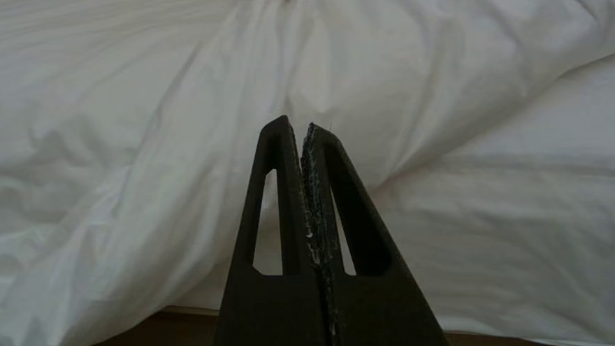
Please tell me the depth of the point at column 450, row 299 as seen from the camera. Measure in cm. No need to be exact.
52
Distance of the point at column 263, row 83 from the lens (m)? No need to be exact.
0.39
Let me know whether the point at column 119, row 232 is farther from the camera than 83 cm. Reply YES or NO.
NO.
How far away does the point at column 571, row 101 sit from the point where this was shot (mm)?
487
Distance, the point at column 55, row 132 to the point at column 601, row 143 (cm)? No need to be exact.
54
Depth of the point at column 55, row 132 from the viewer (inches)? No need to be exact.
18
